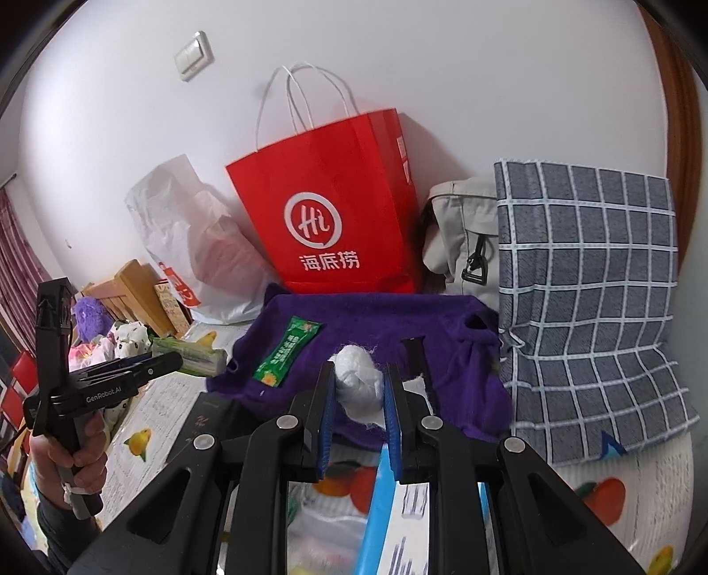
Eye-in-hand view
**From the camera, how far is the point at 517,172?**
I'd say 8.1 in.

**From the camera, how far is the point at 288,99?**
I'd say 13.0 in.

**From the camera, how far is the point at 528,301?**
I'd say 9.4 in.

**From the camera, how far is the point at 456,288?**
I'd say 13.5 in.

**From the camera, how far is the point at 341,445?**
I'd say 10.4 in.

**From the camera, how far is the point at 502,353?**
I'd say 10.4 in.

